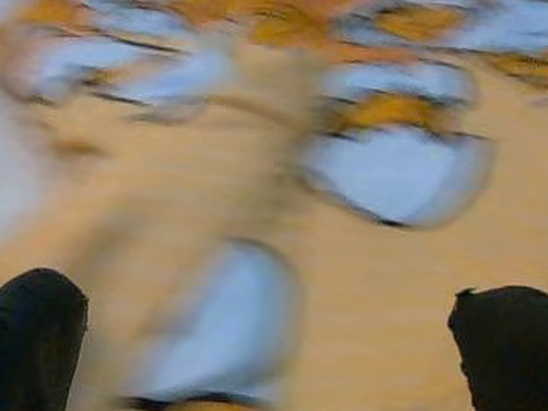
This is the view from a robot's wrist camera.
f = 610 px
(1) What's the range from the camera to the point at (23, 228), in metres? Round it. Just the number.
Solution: 0.33
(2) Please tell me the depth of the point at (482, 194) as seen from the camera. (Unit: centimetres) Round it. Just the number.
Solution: 42
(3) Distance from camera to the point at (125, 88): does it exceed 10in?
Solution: yes
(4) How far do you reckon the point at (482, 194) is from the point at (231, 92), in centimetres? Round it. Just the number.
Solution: 19
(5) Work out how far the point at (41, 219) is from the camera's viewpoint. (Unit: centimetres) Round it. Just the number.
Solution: 34
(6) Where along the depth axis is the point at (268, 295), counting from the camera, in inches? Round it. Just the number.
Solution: 14
